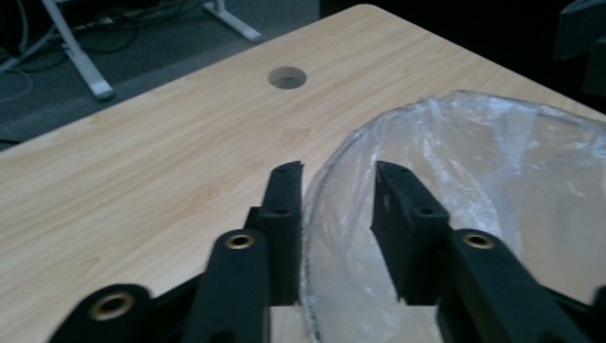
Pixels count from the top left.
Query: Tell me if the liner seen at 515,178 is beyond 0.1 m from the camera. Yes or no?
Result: Yes
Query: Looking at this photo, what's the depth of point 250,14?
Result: 1.905 m
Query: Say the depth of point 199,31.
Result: 1.758 m
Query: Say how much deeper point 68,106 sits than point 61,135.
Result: 0.996 m
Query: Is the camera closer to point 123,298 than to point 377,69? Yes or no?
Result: Yes
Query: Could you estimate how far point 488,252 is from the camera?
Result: 0.063 m
